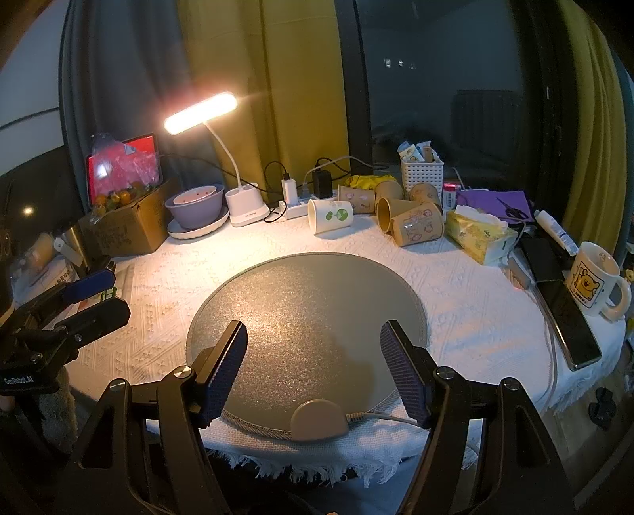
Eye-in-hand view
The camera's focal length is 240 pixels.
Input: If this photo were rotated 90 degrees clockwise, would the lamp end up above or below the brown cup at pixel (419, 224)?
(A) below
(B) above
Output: B
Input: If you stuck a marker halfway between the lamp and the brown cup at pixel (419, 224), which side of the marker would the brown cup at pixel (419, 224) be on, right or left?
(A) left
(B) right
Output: B
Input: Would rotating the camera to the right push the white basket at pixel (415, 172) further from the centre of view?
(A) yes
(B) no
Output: B
